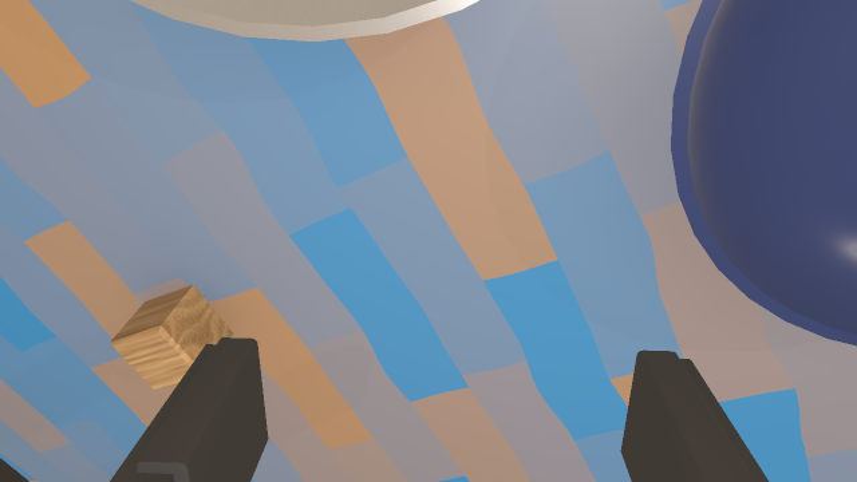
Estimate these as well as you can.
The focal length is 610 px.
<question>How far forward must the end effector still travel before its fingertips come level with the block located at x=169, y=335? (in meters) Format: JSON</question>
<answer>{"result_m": 0.061}</answer>
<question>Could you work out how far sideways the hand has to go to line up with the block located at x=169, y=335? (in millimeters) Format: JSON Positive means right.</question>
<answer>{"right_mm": -84}</answer>
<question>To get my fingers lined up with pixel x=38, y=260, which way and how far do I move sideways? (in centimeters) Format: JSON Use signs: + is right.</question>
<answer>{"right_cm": -14.0}</answer>
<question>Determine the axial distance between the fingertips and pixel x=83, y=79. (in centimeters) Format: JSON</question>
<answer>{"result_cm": 7.0}</answer>
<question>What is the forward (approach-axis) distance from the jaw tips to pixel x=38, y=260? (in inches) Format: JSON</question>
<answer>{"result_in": 3.5}</answer>
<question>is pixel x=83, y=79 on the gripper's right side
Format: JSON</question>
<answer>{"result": false}</answer>
